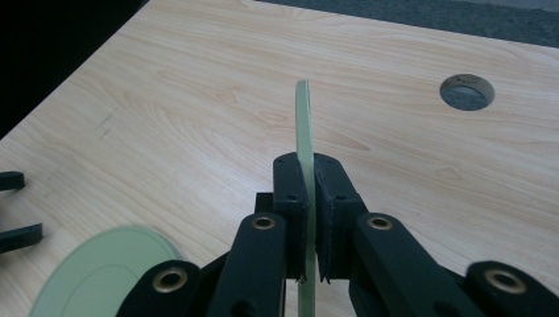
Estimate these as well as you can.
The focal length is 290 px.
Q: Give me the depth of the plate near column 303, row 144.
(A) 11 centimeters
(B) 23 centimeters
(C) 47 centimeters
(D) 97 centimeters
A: (A) 11 centimeters
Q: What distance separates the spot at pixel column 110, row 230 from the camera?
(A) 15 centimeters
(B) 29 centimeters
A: (B) 29 centimeters
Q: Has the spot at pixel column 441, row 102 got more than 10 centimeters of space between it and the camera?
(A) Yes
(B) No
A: (A) Yes
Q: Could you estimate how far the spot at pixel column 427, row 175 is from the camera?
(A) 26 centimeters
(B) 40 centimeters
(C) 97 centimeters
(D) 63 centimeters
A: (A) 26 centimeters
